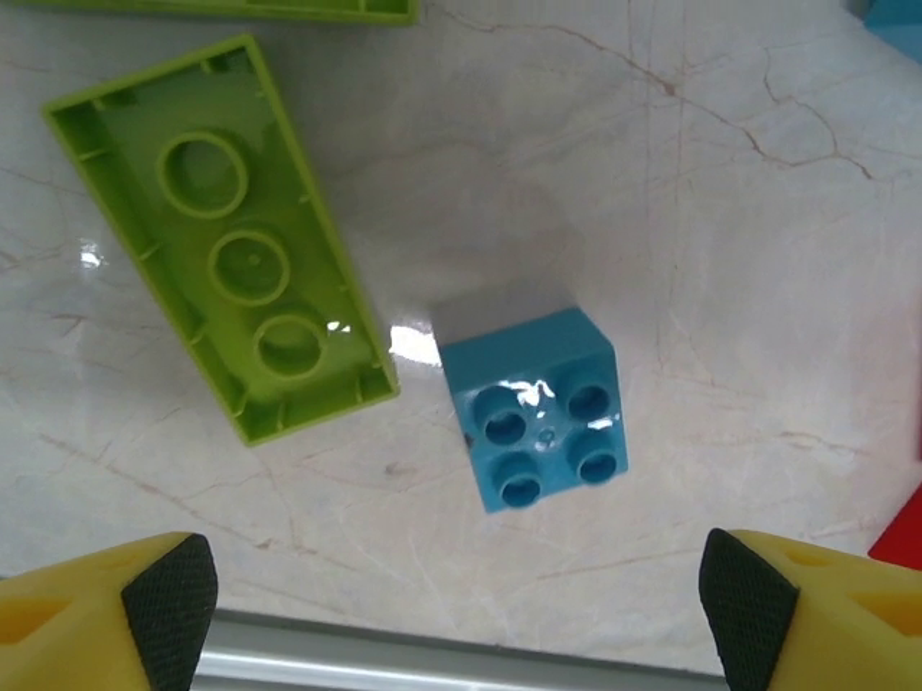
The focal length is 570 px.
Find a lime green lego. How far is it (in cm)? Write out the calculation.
Location: (183, 147)
Endpoints: (147, 281), (324, 206)
Size in pixels = sqrt((324 - 147)^2 + (281 - 206)^2) = 192 px
Real size ≈ 3.2 cm
Depth = focal length * real size / size in pixels = 570 * 3.2 / 192 = 9.5 cm
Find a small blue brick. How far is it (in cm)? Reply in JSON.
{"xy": [533, 385], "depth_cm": 10.6}
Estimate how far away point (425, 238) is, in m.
0.109
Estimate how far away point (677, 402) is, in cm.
13.8
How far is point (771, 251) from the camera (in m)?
0.123
